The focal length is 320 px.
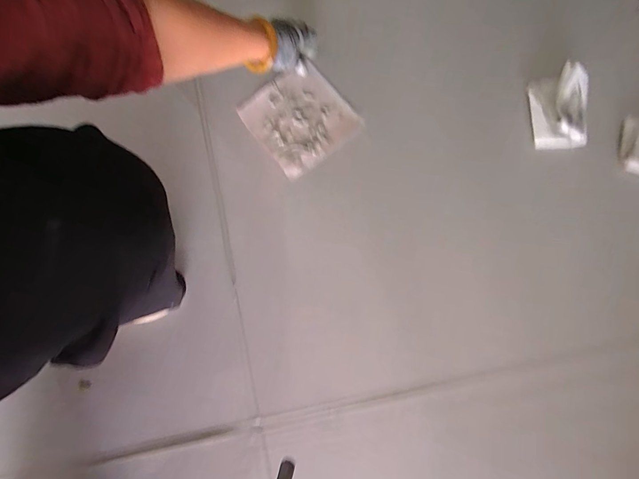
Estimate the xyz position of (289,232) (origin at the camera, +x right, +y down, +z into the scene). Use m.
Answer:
(-0.055, -0.013, 0.570)

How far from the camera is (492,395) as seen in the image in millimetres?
469

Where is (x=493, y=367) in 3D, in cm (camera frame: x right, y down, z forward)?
(26.2, 19.4, 47.9)

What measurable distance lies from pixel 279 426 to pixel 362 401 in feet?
0.44

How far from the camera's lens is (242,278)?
55.7cm

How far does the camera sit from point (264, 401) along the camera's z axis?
1.645 ft

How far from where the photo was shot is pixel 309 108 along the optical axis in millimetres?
569

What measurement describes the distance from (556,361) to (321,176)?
0.46 metres

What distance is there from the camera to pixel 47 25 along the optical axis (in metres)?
0.22

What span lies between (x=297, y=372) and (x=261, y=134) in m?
0.42

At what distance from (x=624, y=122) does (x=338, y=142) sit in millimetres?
433

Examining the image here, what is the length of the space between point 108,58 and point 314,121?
0.35 meters

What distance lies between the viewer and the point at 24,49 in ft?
0.73

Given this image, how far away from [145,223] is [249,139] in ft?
1.14

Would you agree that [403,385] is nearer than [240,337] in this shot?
Yes

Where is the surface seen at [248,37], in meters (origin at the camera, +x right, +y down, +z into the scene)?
(-0.095, -0.269, 0.422)

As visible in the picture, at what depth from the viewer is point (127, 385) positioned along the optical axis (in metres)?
0.53

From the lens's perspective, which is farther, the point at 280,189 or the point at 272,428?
the point at 280,189

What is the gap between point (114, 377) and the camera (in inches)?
20.86

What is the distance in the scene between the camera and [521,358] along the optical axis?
478 mm

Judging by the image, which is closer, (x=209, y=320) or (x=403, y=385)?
(x=403, y=385)
